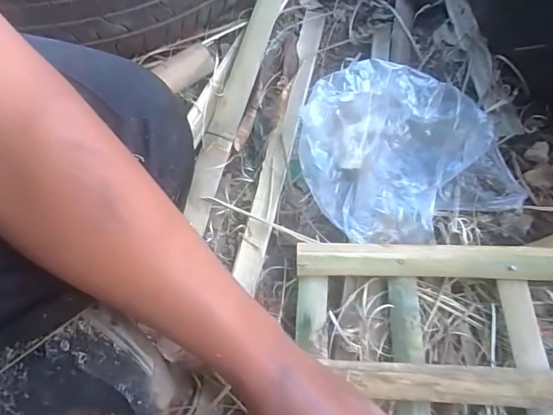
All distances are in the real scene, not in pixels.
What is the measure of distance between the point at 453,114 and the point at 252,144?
8.72 inches

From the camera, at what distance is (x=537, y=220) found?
41.6cm

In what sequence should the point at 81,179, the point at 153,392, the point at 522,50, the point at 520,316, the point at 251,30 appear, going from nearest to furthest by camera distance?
the point at 81,179 < the point at 153,392 < the point at 520,316 < the point at 522,50 < the point at 251,30

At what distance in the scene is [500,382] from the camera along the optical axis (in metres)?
0.31

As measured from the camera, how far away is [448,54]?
1.668ft

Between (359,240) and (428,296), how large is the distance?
82 mm

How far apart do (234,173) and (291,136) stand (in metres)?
0.08

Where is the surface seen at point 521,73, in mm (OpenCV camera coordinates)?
(277, -152, 449)

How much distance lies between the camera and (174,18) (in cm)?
45.1

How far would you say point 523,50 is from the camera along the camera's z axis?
0.41 metres

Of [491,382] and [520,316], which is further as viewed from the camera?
[520,316]

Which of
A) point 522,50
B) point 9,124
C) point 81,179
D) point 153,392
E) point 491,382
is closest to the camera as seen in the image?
point 9,124

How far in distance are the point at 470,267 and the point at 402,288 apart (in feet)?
0.21

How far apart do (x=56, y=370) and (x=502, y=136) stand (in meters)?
0.49

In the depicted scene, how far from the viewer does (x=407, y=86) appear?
41.1cm

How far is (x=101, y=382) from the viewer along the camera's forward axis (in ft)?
0.90

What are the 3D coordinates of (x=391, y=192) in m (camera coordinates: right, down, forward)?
(0.115, -0.015, 0.398)

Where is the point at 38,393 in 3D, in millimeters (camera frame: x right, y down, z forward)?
(-167, 130, 279)

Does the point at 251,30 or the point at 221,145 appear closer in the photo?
the point at 221,145

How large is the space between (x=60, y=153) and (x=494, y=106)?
1.499ft

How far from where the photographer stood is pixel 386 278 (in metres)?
0.38

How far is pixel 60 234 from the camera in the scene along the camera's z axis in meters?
0.20

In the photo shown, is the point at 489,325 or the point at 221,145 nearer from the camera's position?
the point at 489,325
